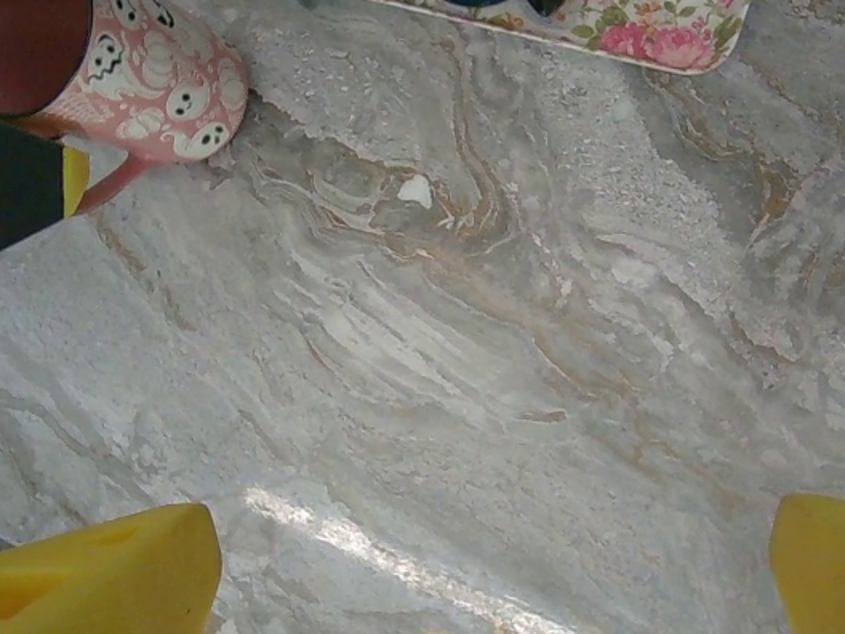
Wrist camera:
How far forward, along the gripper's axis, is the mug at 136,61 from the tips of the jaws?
Around 9.6 inches to go.

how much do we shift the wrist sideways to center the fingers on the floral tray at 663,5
3.9 inches right, roughly.

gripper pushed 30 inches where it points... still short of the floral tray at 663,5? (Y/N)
N

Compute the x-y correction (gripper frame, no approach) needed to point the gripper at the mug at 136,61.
Move 6.6 inches left and 1.8 inches up.

